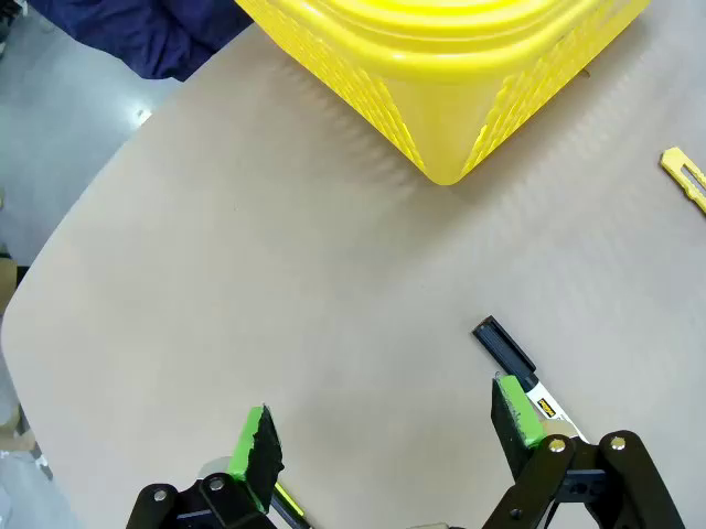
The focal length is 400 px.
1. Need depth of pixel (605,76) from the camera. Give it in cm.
23.6 cm.
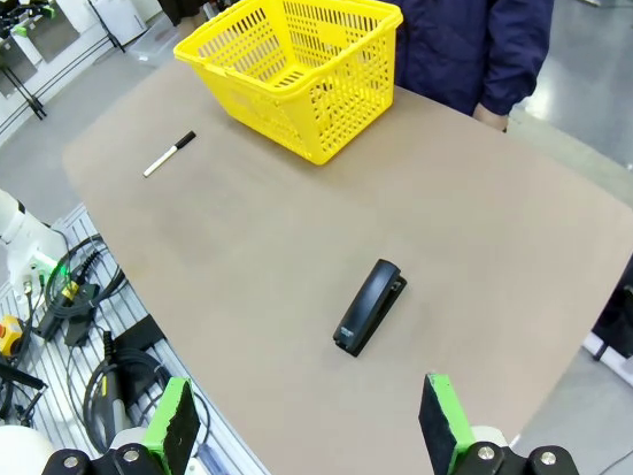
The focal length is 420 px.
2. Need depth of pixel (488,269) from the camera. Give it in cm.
51.2 cm.
